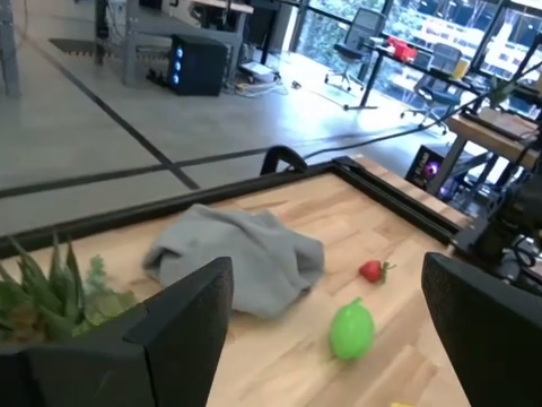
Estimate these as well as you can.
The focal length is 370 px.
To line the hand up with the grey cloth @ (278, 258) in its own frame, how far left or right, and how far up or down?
left 2.9 centimeters, down 15.9 centimeters

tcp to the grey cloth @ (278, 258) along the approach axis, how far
roughly 30.9 centimeters

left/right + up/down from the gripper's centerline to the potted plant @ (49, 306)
left 18.6 centimeters, down 10.1 centimeters

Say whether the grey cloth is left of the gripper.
yes

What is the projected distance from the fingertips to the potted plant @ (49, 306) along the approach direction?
roughly 12.4 centimeters

